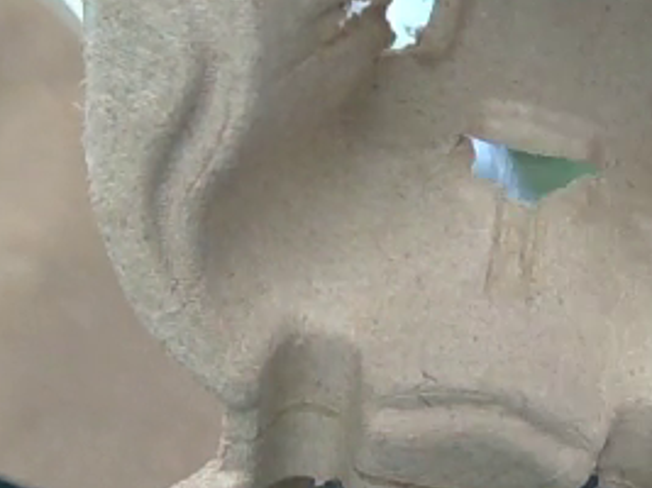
measured depth of the surface at x=484, y=445:
0.13 m
viewer distance to the surface at x=367, y=306:
0.13 m
camera depth of the surface at x=421, y=96:
0.13 m
